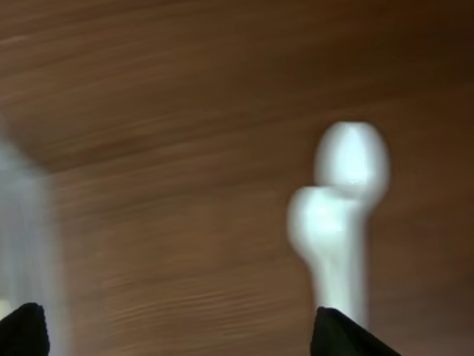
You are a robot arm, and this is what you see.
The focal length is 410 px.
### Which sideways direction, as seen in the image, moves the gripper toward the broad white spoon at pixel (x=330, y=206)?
right

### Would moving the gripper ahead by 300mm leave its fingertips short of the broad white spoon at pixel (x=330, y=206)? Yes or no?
No

